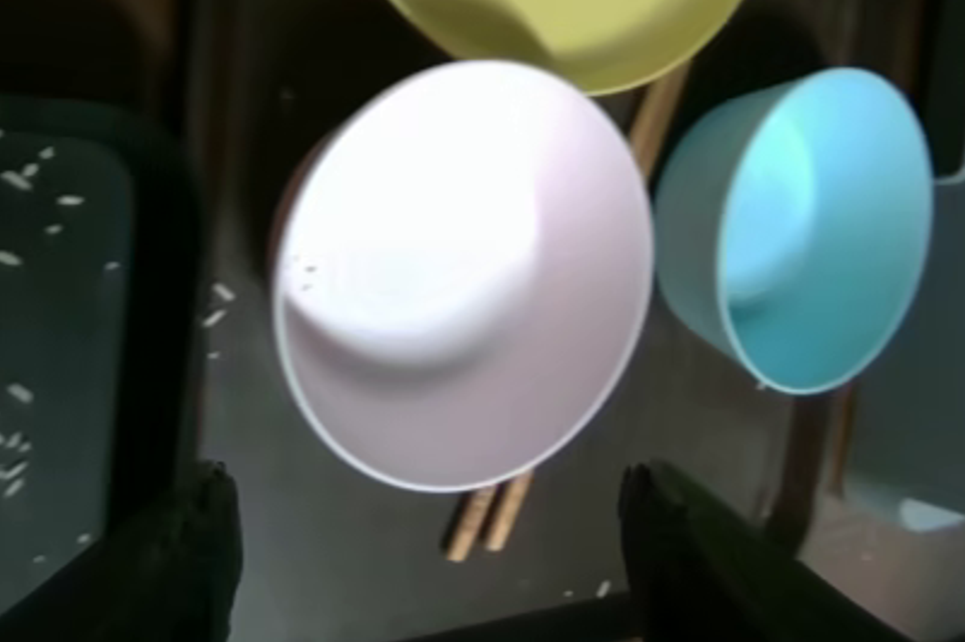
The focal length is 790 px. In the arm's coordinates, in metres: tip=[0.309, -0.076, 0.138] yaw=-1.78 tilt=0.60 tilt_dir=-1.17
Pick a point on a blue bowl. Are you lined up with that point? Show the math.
Blue bowl: pixel (795, 183)
Going straight down, the gripper lands at: (204, 312)
Offset right in the picture ≈ 0.252 m
Offset up in the picture ≈ 0.023 m
Picture right, in the arm's axes = (cos(yaw), sin(yaw)) = (cos(-1.78), sin(-1.78)) = (-0.208, -0.978)
Picture up, in the arm's axes = (-sin(yaw), cos(yaw)) = (0.978, -0.208)
Move = offset right × picture right + offset up × picture up = 0.252 × (-0.208, -0.978) + 0.023 × (0.978, -0.208) = (-0.030, -0.251) m
New position = tip + move = (0.309, -0.076) + (-0.030, -0.251) = (0.279, -0.327) m
Distance to move = √((-0.030)² + (-0.251)²) = 0.253 m
Lined up (within 0.02 m)? 0.253 ≥ 0.02, so no
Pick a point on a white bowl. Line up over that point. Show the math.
White bowl: pixel (463, 258)
Going straight down, the gripper lands at: (204, 312)
Offset right in the picture ≈ 0.092 m
Offset up in the picture ≈ 0.002 m
Picture right, in the arm's axes = (cos(yaw), sin(yaw)) = (cos(-1.78), sin(-1.78)) = (-0.208, -0.978)
Picture up, in the arm's axes = (-sin(yaw), cos(yaw)) = (0.978, -0.208)
Move = offset right × picture right + offset up × picture up = 0.092 × (-0.208, -0.978) + 0.002 × (0.978, -0.208) = (-0.017, -0.090) m
New position = tip + move = (0.309, -0.076) + (-0.017, -0.090) = (0.292, -0.166) m
Distance to move = √((-0.017)² + (-0.090)²) = 0.092 m
Already lined up (within 0.02 m)? 0.092 ≥ 0.02, so no
